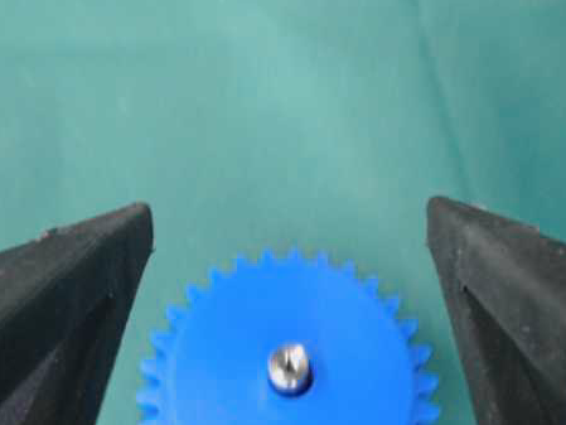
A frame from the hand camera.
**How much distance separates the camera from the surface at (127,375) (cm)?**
27.2 centimetres

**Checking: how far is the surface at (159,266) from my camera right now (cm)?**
29.3 centimetres

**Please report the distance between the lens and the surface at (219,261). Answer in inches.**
11.5 inches

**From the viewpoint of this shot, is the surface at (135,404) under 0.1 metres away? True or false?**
False

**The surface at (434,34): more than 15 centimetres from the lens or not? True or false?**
True

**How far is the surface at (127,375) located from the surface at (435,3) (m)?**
0.199 metres

